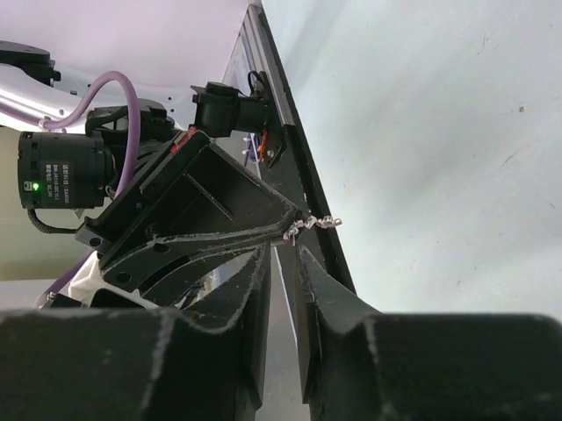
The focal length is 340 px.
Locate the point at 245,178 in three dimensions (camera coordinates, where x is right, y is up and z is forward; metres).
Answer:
(-0.020, 0.018, 0.178)

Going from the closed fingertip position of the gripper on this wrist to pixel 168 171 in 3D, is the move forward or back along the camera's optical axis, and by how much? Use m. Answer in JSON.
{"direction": "forward", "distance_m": 0.046}

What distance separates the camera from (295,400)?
1.709 feet

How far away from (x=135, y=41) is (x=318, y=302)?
0.889m

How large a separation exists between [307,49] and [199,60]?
0.433 meters

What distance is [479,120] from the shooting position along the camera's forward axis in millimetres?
278

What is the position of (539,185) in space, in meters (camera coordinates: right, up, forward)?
(0.178, 0.019, 0.237)

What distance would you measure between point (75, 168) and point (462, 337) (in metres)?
0.263

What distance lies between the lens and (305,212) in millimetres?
511

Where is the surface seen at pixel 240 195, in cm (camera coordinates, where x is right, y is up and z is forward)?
(-2.3, 0.9, 17.7)

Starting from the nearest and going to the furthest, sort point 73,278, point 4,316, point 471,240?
point 4,316
point 73,278
point 471,240

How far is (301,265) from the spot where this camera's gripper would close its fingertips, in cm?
3.5

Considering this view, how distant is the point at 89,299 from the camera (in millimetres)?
223

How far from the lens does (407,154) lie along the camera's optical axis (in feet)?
1.136

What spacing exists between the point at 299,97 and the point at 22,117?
369 mm

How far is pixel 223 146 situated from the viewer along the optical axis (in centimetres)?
88.9

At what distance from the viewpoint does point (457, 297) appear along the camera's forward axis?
29.2cm

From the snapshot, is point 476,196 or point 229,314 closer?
point 229,314

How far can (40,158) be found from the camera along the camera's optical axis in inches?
8.88

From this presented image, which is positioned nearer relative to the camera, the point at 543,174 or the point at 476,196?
the point at 543,174

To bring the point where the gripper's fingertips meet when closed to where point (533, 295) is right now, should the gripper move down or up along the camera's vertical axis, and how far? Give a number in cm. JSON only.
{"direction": "down", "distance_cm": 4.1}

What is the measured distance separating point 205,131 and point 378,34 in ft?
1.007

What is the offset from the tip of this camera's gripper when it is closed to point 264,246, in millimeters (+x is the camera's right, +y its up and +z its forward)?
(-8, 2, 1)

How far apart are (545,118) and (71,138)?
0.333m

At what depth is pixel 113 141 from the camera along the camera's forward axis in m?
0.283

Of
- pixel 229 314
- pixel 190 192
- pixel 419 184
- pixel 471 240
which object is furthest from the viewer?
pixel 419 184

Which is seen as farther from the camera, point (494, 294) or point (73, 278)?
point (494, 294)
